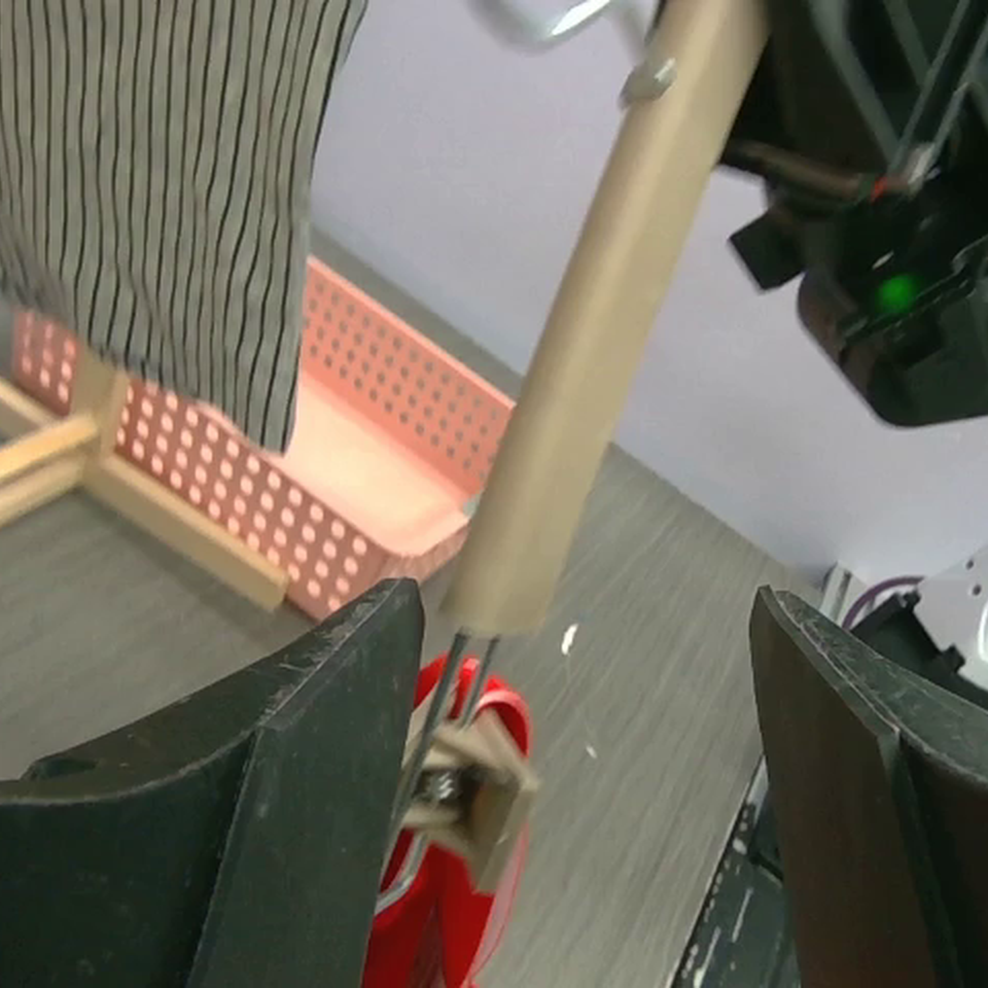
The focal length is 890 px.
Is the grey striped in the direction the gripper goes when it moves left in the camera image?
Options: no | yes
yes
For the grey striped to be kept by the crop, which half of the frame should be trimmed off, right or left?
Options: right | left
right
